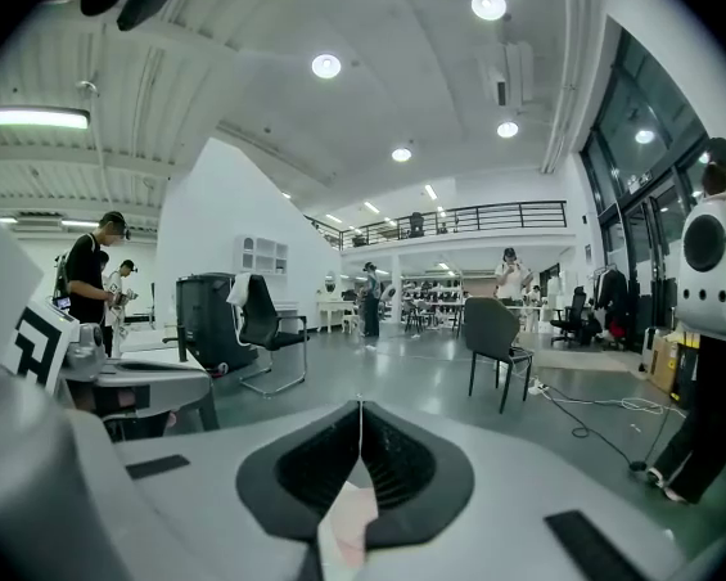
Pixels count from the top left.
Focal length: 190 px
- the point at 414,346 compared to the point at 446,235, nearer: the point at 414,346
- camera range to the point at 297,338: 1.67 meters
- camera-nearest of the point at 280,184 and the point at 197,214: the point at 197,214
- estimated 3D distance, the point at 354,143 to the point at 409,347: 6.30 meters
- camera range to the point at 409,347: 3.14 meters
- lens-to-point at 354,143 distance: 5.53 meters
- range the point at 414,346 to the point at 280,184: 8.56 meters
- the point at 446,235 to the point at 197,214 straight line: 5.77 meters
